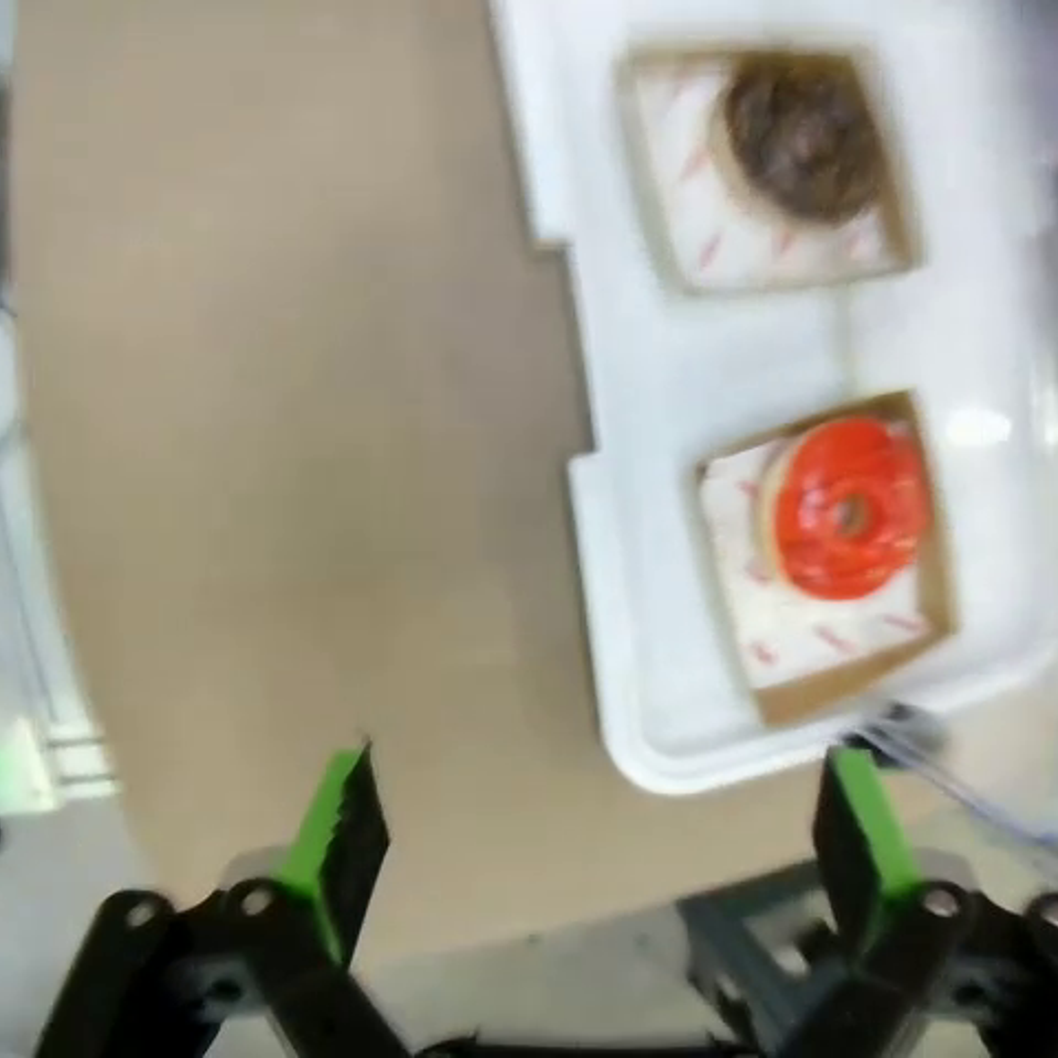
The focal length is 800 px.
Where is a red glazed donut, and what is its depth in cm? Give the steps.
Location: (849, 505)
Endpoints: (846, 417), (846, 598)
Apparent size = 598 - 417 = 181 px
Real size ≈ 9.0 cm
Distance = focal length × real size / apparent size = 800 × 9.0 / 181 = 39.8 cm
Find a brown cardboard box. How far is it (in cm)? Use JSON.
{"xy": [785, 704], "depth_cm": 40.9}
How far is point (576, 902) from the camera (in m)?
0.429
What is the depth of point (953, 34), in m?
0.380
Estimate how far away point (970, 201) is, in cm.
40.4
